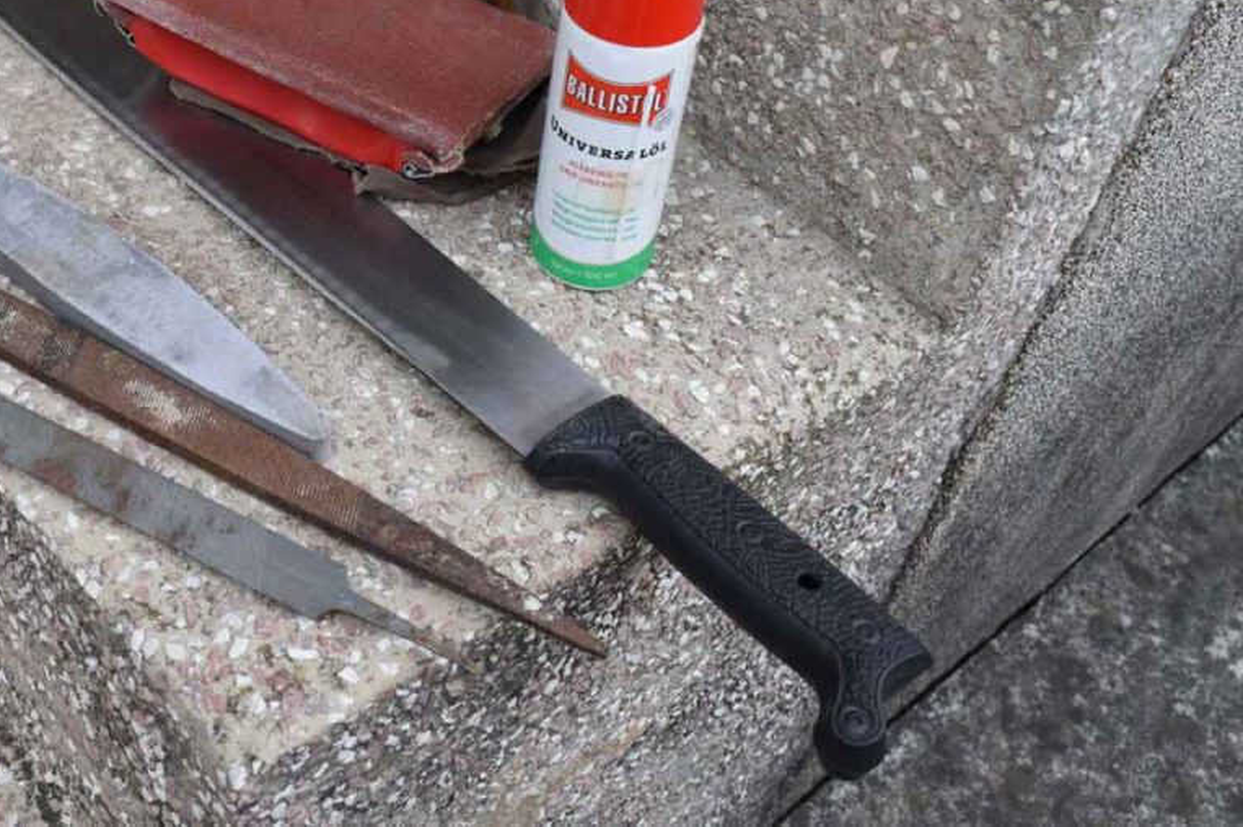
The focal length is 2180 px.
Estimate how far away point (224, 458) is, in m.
0.706
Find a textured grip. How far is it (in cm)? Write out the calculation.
Pixel: (746, 568)
Opposite edges: (579, 415), (887, 718)
Size in pixels = √((887 - 579)² + (718 - 415)²) = 432 px
Real size ≈ 13.1 cm
Distance from the camera = focal length · real size / size in pixels = 2180 · 13.1 / 432 = 66.1 cm
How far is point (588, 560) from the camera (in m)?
0.702
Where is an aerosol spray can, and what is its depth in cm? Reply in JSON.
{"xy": [624, 61], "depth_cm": 69.4}
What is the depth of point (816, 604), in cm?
64.0
